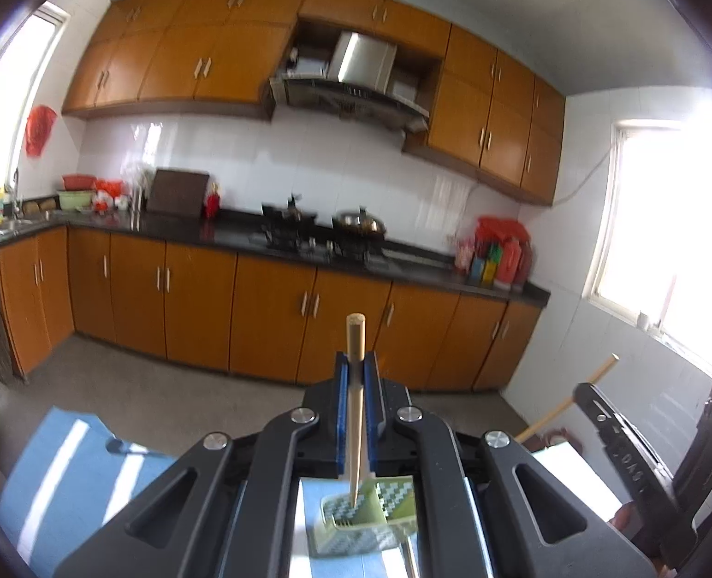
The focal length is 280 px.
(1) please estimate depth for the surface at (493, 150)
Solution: 143.9 cm
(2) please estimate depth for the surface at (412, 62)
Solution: 136.2 cm
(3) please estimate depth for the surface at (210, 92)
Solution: 106.2 cm
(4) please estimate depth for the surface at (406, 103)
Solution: 119.3 cm
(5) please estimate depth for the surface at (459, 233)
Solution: 196.0 cm
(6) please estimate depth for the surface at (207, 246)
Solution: 114.7 cm
